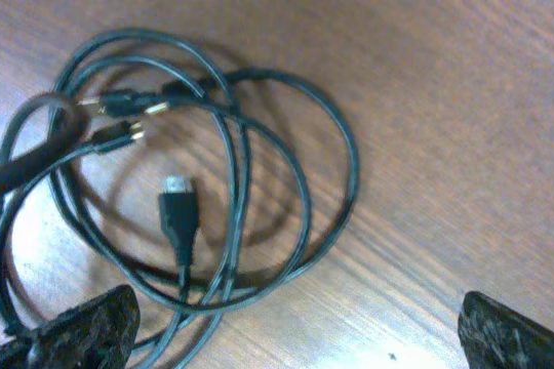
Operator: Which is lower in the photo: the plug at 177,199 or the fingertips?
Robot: the fingertips
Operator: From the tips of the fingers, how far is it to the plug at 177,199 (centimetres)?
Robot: approx. 12.1 cm
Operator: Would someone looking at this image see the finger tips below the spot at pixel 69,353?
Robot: no
